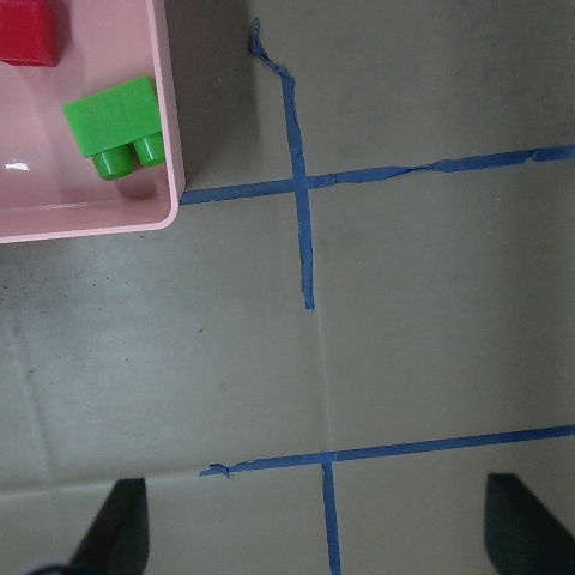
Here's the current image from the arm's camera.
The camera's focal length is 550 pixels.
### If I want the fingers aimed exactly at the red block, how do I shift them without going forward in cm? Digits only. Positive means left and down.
18.1, -21.6

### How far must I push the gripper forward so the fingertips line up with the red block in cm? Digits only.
23.4

